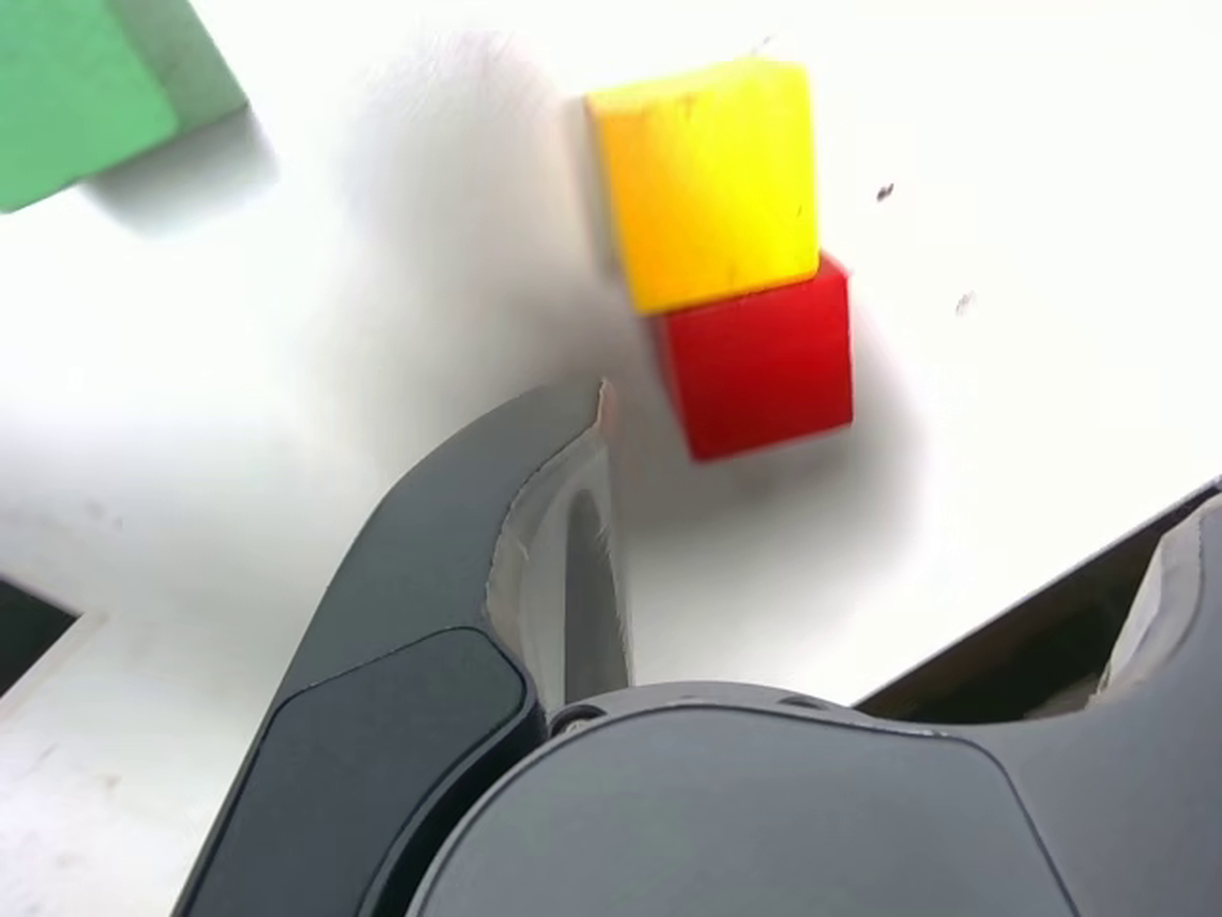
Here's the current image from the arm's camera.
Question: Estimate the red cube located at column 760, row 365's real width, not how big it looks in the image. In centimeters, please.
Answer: 4.0

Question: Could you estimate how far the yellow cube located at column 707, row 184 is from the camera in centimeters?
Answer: 14.0

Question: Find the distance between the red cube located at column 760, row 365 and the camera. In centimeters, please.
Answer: 16.1

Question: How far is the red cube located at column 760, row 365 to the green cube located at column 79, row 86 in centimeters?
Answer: 13.4

